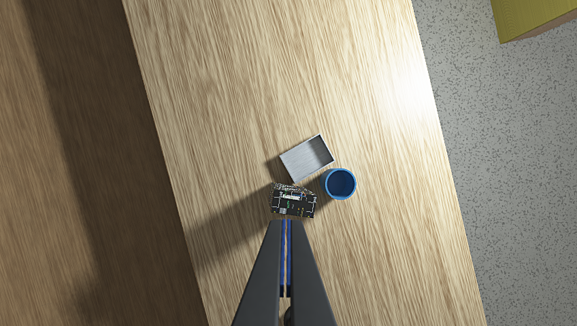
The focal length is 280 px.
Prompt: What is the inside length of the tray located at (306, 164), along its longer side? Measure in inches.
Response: 4 inches

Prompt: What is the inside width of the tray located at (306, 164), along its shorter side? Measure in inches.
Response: 3 inches

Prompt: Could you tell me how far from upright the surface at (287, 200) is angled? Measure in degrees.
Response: 90°

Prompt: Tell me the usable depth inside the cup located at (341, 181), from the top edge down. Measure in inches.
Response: 2 inches

